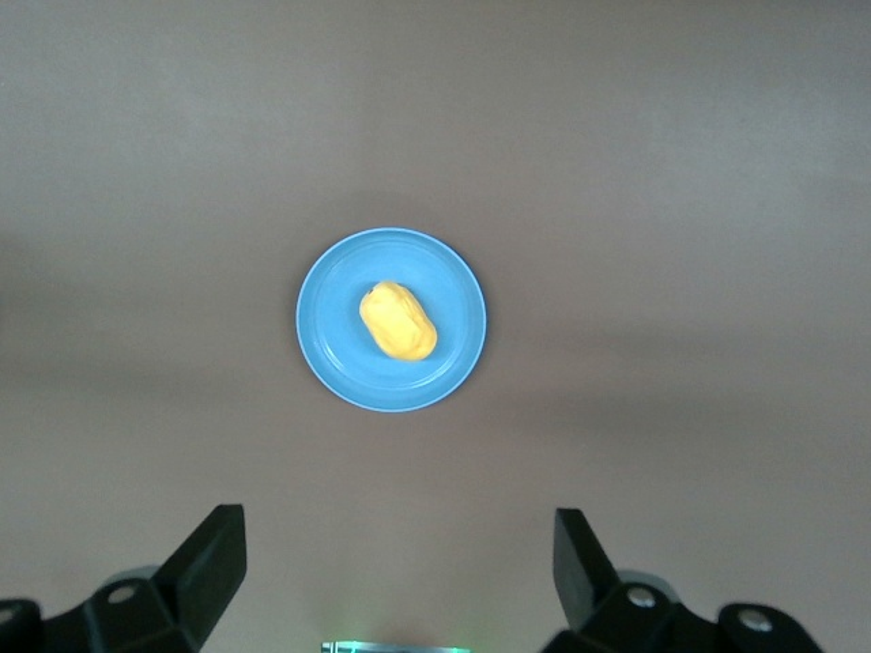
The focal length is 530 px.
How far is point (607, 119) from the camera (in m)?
0.530
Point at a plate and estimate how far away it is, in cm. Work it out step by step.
Location: (343, 354)
Edge pixels: (297, 319), (485, 319)
Size in the image = 485 - 297 = 188 px
True size ≈ 19.8 cm
Depth = focal length × true size / size in the image = 530 × 19.8 / 188 = 55.8 cm
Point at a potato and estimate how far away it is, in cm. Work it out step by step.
Location: (398, 323)
Edge pixels: (374, 286), (421, 359)
Size in the image = √((421 - 374)² + (359 - 286)²) = 87 px
True size ≈ 8.9 cm
Depth = focal length × true size / size in the image = 530 × 8.9 / 87 = 54.2 cm
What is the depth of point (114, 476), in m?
0.612
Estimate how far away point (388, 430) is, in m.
0.602
